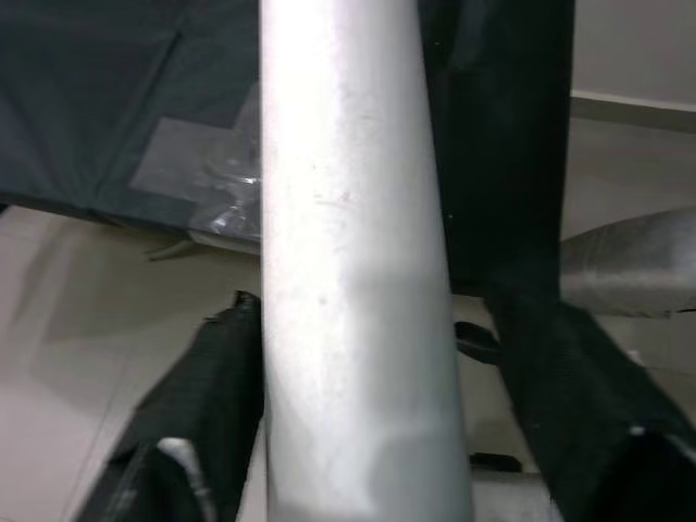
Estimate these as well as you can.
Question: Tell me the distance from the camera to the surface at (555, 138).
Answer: I'd estimate 10.8 inches.

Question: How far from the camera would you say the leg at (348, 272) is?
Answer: 3.2 inches or so.

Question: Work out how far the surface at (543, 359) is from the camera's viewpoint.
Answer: It's 3.1 inches away.

